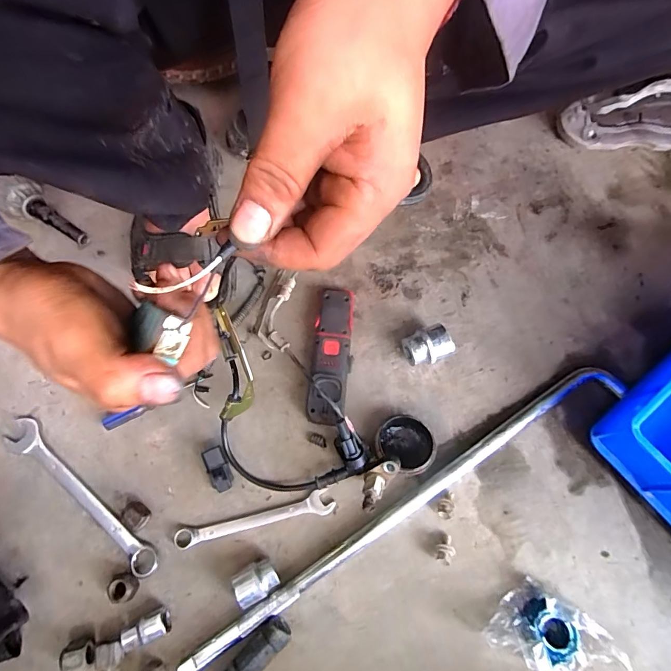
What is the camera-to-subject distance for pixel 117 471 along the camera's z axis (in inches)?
16.18

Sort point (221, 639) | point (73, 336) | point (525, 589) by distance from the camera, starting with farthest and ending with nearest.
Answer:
point (525, 589)
point (221, 639)
point (73, 336)

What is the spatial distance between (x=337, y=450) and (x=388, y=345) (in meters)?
0.131

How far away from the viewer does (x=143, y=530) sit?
0.392m

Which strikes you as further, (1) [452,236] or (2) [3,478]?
(1) [452,236]

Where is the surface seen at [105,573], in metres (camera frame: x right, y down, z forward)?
(-0.216, 0.222, 0.378)

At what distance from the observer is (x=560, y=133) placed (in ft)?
1.966

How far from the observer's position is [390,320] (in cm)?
49.7

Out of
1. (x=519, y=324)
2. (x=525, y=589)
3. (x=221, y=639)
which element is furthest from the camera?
(x=519, y=324)

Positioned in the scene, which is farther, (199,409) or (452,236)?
(452,236)

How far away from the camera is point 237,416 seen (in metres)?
0.439

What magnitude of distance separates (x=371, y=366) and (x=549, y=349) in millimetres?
200

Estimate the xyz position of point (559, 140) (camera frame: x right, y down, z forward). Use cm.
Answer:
(30.9, -27.3, 59.9)

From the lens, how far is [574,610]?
0.377 m

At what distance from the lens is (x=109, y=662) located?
34.1 centimetres

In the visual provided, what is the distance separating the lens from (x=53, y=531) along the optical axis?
1.275 feet

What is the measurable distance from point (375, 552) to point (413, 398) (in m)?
0.156

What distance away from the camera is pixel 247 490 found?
41.5 cm

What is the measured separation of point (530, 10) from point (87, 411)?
48.5 cm

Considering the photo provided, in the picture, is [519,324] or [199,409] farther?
[519,324]

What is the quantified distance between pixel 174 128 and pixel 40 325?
0.305m

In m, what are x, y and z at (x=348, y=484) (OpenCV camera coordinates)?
(0.011, 0.148, 0.420)

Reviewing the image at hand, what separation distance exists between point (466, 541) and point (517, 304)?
0.871 feet
